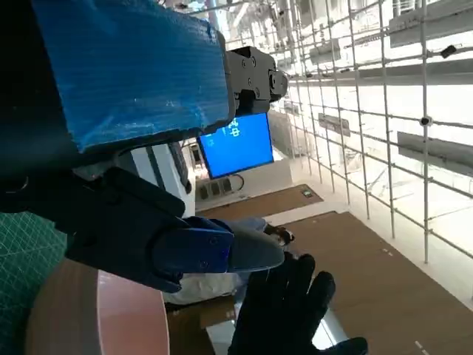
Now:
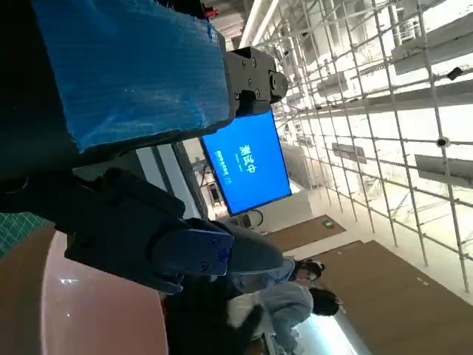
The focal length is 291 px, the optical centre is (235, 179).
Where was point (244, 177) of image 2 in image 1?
[228, 141]
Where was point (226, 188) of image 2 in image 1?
[208, 151]
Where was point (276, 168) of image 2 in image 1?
[260, 134]
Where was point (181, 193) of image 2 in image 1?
[161, 153]
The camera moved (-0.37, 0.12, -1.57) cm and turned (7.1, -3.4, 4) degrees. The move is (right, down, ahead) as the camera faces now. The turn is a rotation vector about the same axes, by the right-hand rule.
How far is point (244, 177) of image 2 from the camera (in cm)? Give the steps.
Same point in image 1: (228, 141)
Lens distortion: small
Without the rotation = (228, 141) rotated by (-7.1, 3.4, -4) degrees = (244, 177)
Disparity in x = 244 − 244 = 0 px, too small to triangulate
Depth ≈ 127.5 cm
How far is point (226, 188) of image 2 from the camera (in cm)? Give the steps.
Same point in image 1: (208, 151)
Lens distortion: small
Without the rotation = (208, 151) rotated by (-7.1, 3.4, -4) degrees = (225, 189)
Disparity in x = 225 − 226 = -1 px, too small to triangulate
Depth ≈ 127.9 cm
